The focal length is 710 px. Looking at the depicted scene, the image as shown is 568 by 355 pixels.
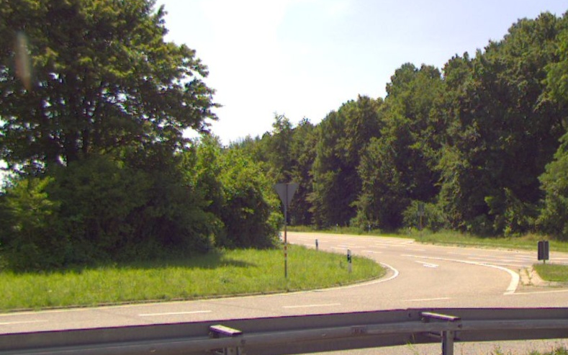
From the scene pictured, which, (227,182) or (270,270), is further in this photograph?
(227,182)

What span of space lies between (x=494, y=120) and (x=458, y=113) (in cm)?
517

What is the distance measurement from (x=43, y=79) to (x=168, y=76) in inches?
226

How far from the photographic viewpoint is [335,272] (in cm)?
2238

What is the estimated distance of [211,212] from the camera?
30.2 m

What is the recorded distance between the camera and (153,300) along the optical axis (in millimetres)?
15182

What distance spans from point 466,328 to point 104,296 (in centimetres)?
1094

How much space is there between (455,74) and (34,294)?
68.2 meters

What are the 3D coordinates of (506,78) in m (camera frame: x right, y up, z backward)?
(20.15, 8.56, -63.20)

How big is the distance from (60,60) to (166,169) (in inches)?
262

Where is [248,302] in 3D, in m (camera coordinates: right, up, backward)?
(-0.70, -2.48, -14.62)

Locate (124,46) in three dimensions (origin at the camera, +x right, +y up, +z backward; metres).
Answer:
(-5.74, 4.56, -26.53)

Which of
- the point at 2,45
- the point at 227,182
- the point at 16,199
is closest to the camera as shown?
the point at 16,199

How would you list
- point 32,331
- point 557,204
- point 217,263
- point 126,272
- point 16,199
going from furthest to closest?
point 557,204 > point 217,263 > point 16,199 > point 126,272 > point 32,331

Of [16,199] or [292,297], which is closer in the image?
[292,297]

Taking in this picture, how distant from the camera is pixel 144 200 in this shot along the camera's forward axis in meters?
26.3

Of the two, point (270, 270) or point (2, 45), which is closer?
point (270, 270)

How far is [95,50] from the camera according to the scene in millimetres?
25980

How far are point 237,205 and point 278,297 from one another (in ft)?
65.6

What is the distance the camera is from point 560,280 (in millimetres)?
19190

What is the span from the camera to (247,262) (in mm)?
24340

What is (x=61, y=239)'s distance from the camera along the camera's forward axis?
21.7m

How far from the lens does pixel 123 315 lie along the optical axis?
1272 centimetres
